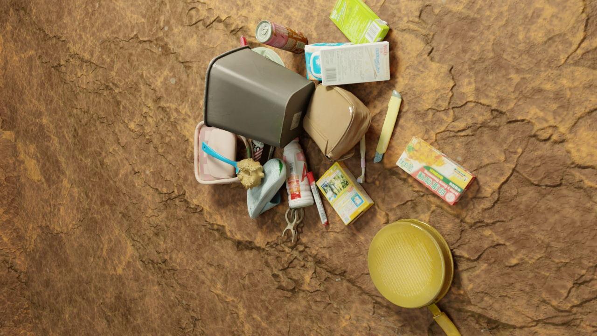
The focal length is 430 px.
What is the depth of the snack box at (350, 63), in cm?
98.6
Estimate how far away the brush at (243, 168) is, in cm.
118.4
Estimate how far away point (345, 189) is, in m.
1.056
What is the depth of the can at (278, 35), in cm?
109.9
